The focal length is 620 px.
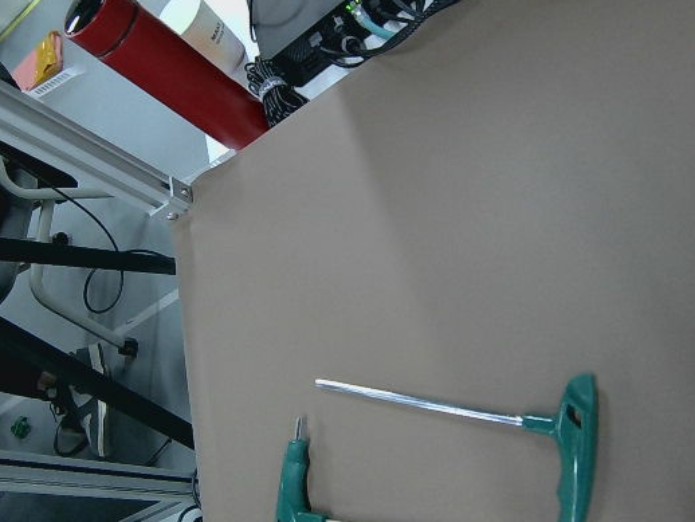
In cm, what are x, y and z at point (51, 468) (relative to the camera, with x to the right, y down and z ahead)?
(-49.1, 34.5, 103.9)

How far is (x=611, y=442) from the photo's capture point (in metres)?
0.34

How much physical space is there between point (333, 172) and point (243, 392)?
196 millimetres

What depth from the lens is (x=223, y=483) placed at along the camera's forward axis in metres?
0.48

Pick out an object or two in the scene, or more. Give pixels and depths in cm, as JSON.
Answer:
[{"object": "red cylinder", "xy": [169, 70], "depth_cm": 58.6}]

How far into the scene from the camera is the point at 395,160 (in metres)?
0.49

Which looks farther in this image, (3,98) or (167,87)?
(167,87)

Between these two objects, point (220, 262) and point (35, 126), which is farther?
point (220, 262)

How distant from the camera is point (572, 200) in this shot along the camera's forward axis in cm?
40.0

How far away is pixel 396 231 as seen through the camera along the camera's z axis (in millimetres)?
470

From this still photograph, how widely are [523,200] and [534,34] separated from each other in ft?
0.44

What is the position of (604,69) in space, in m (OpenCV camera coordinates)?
(0.173, -0.129, 0.418)

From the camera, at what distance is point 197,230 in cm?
60.2

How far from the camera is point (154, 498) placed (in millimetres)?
1219

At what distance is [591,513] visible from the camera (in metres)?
0.34

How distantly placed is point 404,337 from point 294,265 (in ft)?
0.42

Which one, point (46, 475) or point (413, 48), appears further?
point (46, 475)

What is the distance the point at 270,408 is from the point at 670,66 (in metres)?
0.36
